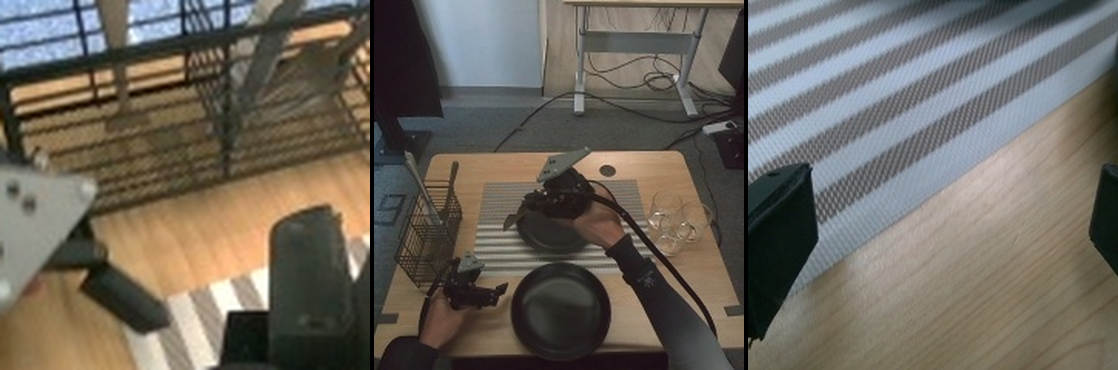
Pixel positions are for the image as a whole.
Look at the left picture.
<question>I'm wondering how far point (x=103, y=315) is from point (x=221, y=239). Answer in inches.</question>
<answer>3.0in</answer>
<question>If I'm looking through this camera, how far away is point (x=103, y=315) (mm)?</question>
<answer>393mm</answer>
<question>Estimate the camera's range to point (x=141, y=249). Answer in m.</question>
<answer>0.417m</answer>
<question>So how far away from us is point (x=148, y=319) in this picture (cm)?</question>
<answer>35.4cm</answer>
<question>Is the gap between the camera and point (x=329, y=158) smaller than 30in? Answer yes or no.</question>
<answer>yes</answer>
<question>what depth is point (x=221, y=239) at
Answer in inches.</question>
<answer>16.5in</answer>
